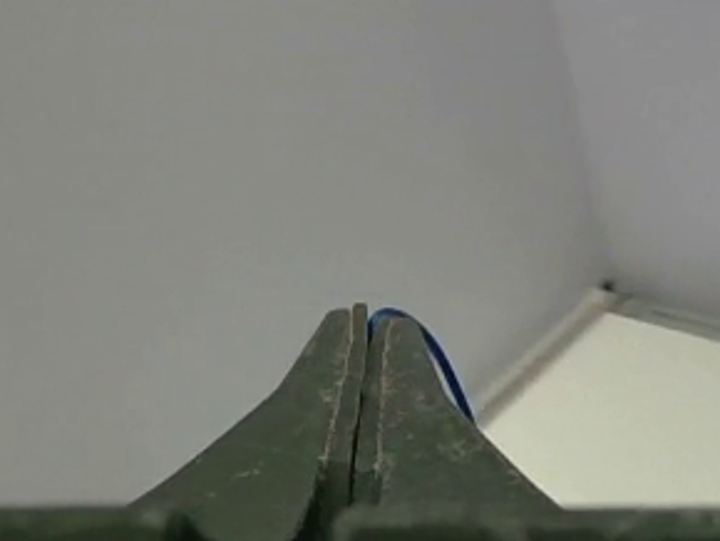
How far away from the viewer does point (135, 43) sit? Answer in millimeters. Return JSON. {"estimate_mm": 705}
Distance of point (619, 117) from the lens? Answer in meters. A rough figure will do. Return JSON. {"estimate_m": 1.00}
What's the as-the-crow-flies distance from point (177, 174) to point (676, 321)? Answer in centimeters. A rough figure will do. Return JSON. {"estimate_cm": 55}
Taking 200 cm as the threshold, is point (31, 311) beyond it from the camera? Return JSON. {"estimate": false}
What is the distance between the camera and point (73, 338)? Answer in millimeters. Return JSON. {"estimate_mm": 728}
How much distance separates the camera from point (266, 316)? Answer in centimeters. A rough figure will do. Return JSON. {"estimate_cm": 84}
